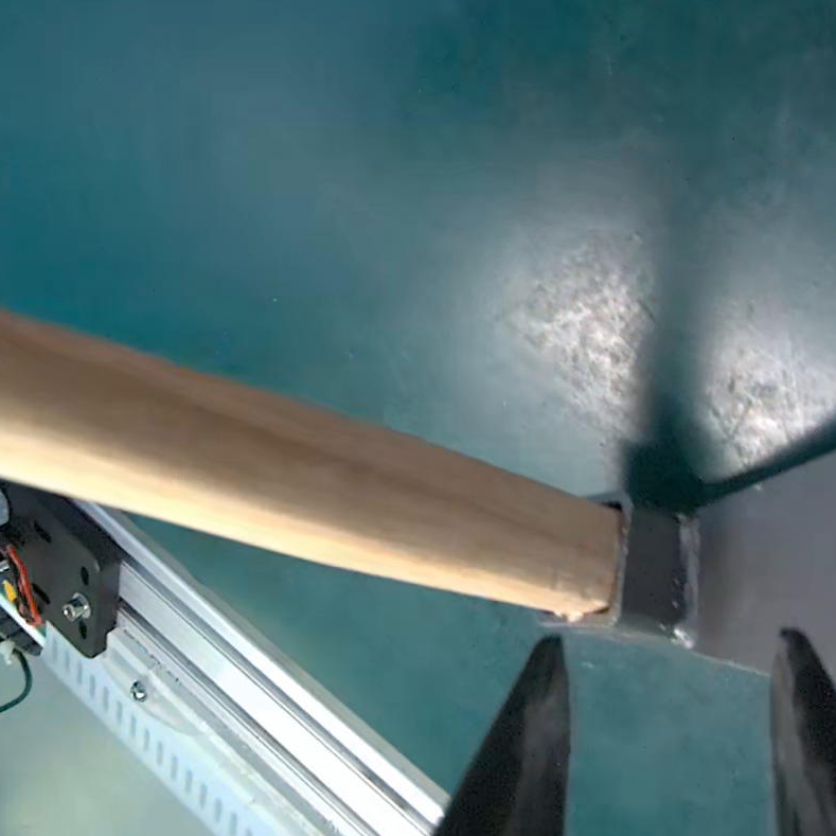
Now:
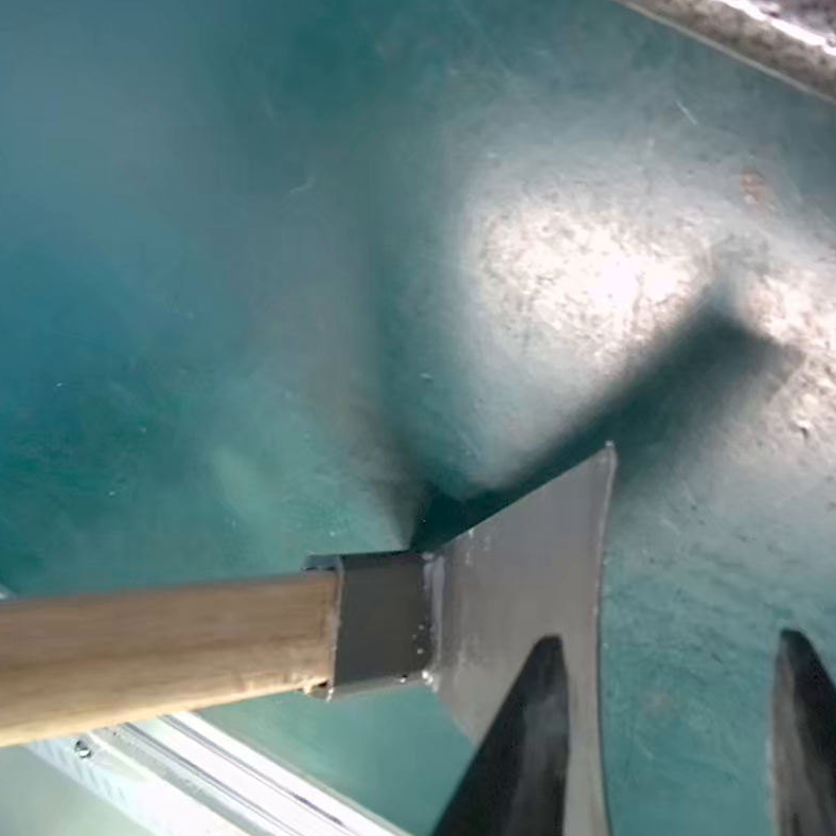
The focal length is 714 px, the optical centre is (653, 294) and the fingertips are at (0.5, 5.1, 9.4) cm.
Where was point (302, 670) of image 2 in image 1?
[594, 587]
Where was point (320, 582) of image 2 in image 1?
[604, 513]
